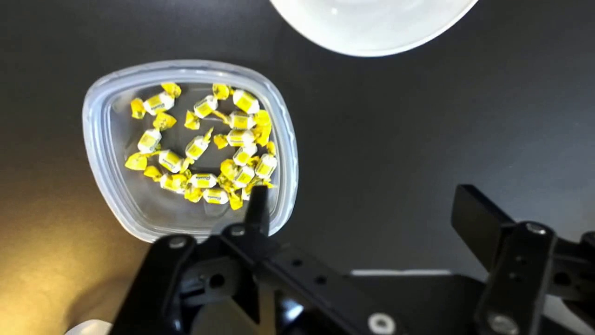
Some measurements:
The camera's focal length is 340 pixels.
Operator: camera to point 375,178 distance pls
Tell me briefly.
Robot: In camera coordinates, point 375,178 has a depth of 36.9 centimeters.
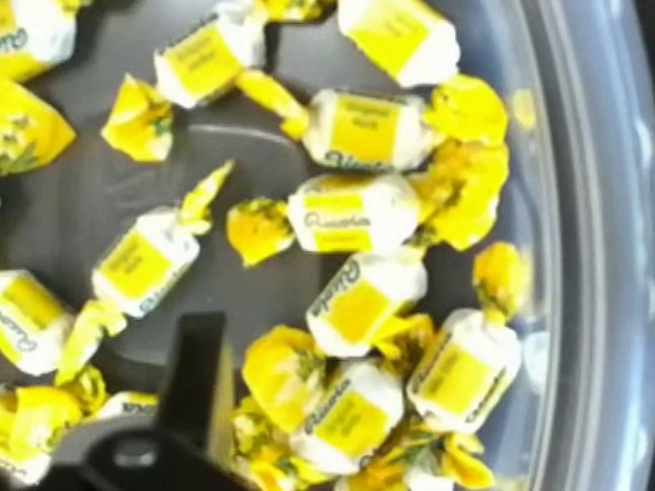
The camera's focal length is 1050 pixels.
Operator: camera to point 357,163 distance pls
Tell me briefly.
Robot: In camera coordinates, point 357,163 has a depth of 22.2 centimeters.
